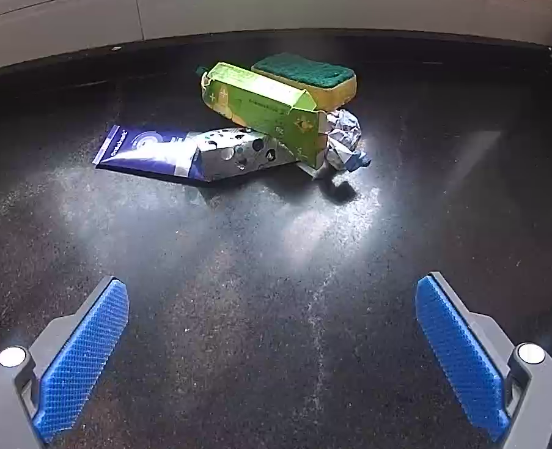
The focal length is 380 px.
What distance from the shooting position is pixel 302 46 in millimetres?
407

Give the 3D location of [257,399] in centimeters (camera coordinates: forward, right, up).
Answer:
(24.0, -1.2, -12.2)

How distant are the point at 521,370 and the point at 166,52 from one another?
16.92 inches

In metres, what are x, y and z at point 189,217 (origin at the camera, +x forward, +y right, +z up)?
(0.311, -0.073, 0.005)

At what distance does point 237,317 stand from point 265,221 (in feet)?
0.282

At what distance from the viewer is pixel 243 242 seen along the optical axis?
302 millimetres

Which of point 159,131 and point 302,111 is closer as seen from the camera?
point 302,111

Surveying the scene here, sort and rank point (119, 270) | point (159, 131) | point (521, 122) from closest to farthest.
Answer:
1. point (119, 270)
2. point (159, 131)
3. point (521, 122)

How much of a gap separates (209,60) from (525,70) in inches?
19.63

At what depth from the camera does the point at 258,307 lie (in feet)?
0.903

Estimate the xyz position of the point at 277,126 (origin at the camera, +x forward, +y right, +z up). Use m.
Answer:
(0.316, 0.001, 0.084)

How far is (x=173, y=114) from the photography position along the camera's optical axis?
37.2cm

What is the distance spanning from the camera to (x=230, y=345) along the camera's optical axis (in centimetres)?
25.9

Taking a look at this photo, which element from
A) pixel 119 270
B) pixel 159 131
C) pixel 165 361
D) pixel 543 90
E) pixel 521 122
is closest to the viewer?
pixel 165 361

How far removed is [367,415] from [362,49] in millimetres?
401

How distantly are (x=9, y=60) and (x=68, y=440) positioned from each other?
1.392 feet

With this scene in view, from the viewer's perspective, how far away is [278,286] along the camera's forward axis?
0.934 feet

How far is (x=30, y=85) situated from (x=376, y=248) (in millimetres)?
438

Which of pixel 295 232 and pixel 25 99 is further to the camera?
pixel 25 99

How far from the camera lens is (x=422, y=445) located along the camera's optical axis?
0.734 ft

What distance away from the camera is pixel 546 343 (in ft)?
0.854

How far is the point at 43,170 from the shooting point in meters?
0.325

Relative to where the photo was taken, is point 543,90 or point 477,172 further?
point 543,90
